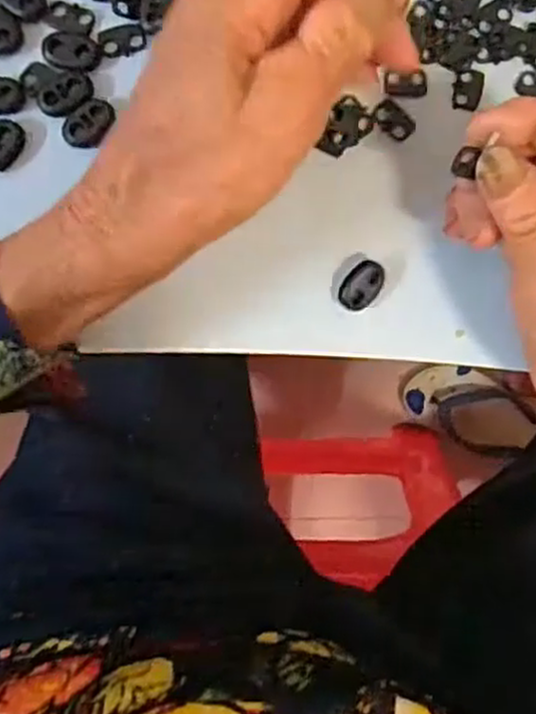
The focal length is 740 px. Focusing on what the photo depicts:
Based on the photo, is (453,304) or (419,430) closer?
(453,304)

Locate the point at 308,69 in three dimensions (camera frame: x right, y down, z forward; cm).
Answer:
(1.2, -8.4, 20.7)

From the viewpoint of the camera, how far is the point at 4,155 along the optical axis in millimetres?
299

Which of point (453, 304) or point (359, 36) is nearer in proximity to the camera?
point (359, 36)

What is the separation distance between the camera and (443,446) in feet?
3.223

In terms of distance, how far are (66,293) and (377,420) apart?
2.614ft

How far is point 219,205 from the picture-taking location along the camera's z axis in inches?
8.44

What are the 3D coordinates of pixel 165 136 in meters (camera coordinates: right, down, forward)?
(-0.028, -0.061, 0.204)

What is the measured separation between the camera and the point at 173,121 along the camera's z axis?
20.3 centimetres

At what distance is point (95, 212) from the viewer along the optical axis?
0.219 m

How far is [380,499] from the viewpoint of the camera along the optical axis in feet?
3.149

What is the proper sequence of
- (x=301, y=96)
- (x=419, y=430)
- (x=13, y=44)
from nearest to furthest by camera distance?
(x=301, y=96) < (x=13, y=44) < (x=419, y=430)

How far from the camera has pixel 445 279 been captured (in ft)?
0.975

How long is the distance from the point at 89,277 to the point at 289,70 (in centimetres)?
8.6

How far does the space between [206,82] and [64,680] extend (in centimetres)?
29.4

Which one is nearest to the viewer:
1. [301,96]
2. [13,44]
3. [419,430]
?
[301,96]

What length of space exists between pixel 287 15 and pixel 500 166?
0.083 metres

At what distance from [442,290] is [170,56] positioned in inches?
5.86

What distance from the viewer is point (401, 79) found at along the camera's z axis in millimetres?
296

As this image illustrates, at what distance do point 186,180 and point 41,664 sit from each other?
27.6 cm

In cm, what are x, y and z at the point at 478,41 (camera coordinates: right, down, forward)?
(9.0, -13.6, 29.3)

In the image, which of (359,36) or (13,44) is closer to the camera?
(359,36)

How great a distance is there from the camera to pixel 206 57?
203mm
